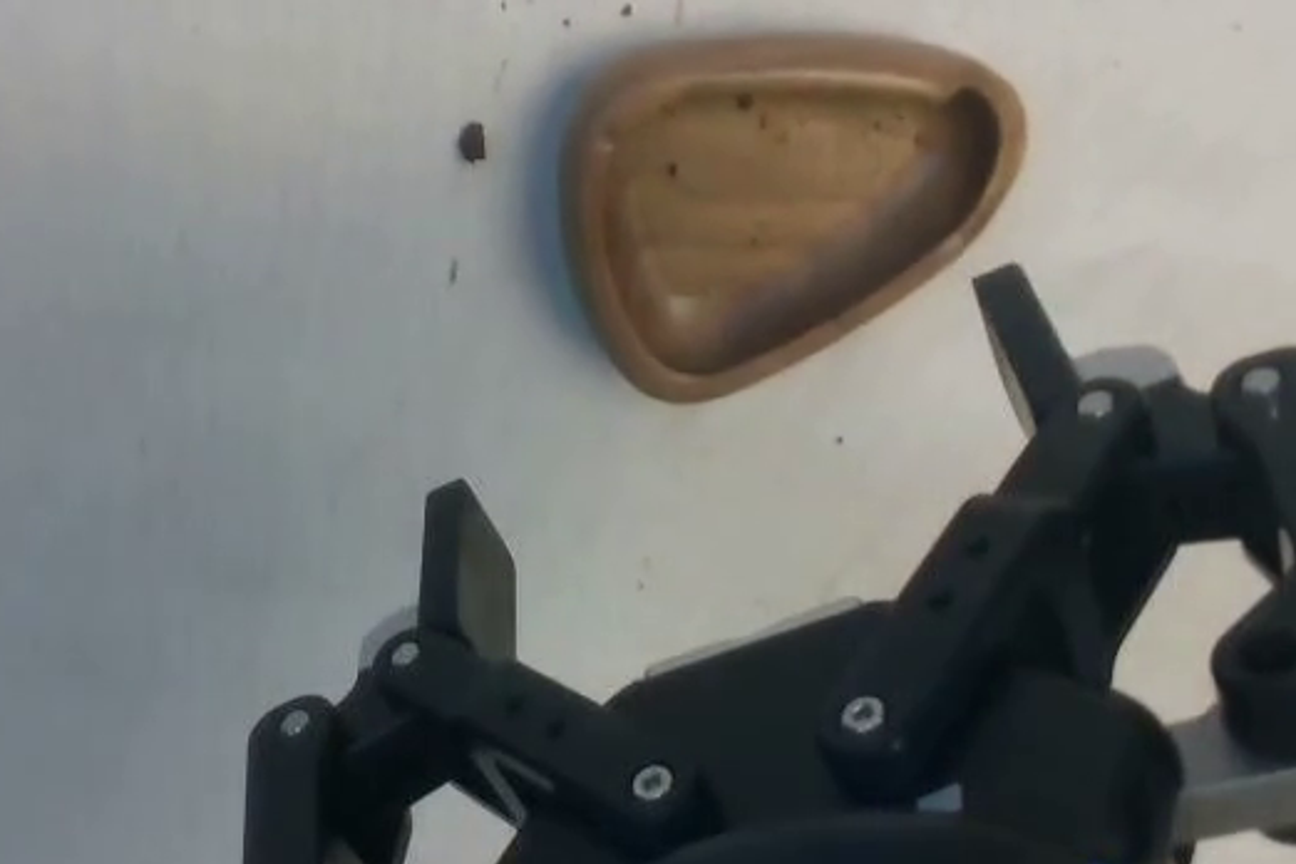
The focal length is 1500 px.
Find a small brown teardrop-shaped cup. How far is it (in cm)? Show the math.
Location: (765, 187)
Edges: (577, 274), (993, 74)
Size in pixels = √((993 - 577)² + (274 - 74)²) = 462 px
True size ≈ 9.3 cm
Distance = focal length · true size / size in pixels = 1500 · 9.3 / 462 = 30.2 cm
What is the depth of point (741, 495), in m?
0.376
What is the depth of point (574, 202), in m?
0.317
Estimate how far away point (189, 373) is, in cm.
34.5
